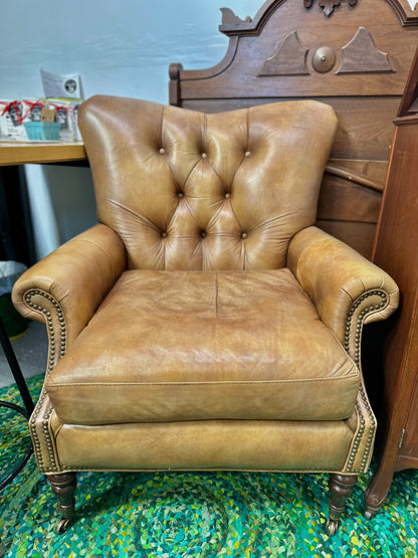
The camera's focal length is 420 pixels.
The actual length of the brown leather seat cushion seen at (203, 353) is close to 549 mm.
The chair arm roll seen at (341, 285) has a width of 150 mm.
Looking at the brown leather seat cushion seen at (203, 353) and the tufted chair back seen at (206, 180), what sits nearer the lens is the brown leather seat cushion.
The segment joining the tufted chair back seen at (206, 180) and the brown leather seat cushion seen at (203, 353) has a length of 638 mm.
